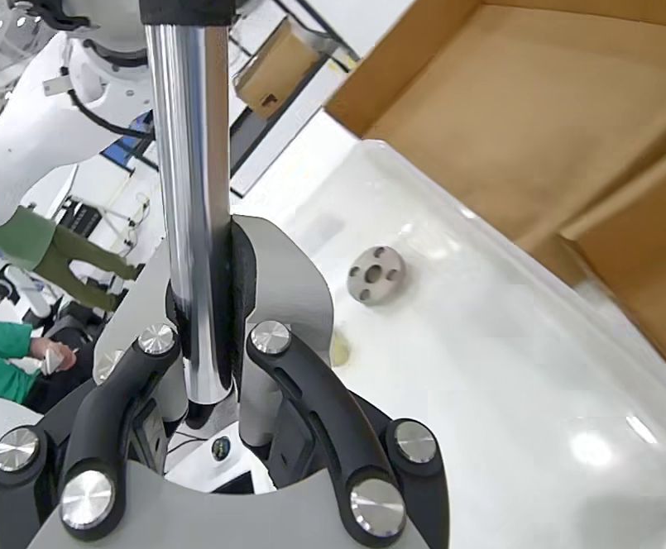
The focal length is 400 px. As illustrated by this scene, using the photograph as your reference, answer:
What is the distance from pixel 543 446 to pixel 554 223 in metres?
0.130

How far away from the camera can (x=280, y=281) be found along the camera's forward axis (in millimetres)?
94

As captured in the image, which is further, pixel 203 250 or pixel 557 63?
pixel 557 63

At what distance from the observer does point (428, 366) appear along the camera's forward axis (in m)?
0.329

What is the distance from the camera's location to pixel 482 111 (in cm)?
38.7

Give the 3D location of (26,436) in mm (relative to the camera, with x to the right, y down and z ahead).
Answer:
(-53, 29, 62)

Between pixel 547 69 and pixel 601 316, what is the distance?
222mm

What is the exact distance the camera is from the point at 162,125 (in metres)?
0.077

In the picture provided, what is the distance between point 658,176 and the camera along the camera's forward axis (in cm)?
21.9

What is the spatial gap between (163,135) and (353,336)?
1.063ft

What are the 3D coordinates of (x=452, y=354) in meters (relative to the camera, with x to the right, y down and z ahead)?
(0.084, 0.058, 0.320)

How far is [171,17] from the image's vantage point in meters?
0.063

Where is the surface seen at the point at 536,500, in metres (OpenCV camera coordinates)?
(0.112, 0.126, 0.253)

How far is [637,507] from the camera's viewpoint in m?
0.225

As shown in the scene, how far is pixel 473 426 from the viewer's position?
291 millimetres

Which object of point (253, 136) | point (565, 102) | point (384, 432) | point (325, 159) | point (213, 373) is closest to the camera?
point (384, 432)

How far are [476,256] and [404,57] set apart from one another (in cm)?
26.0

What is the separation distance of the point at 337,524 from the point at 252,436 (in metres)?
0.039

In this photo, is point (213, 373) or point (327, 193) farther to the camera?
point (327, 193)

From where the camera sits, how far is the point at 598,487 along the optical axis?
0.782 feet

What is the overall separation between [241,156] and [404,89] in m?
0.932

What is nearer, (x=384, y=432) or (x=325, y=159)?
(x=384, y=432)

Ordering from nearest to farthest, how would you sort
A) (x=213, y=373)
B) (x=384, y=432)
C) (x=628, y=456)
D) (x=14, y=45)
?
1. (x=384, y=432)
2. (x=213, y=373)
3. (x=628, y=456)
4. (x=14, y=45)
